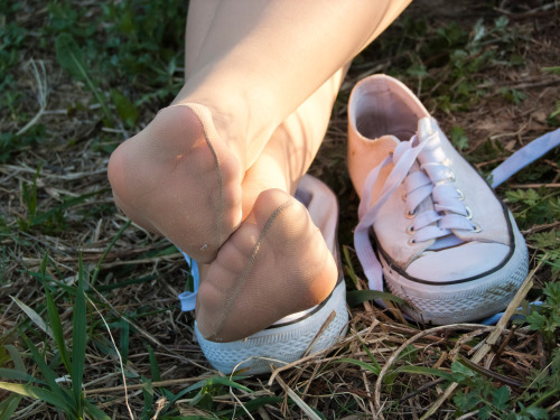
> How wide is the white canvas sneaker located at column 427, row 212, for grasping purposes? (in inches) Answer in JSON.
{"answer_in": 4.3}
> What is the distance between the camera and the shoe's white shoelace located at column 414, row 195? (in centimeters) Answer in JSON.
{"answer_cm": 75.5}
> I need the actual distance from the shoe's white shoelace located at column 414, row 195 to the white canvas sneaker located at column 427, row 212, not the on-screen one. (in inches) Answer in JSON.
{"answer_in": 0.7}
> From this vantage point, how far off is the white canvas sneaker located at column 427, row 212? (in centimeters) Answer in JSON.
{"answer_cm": 74.3}
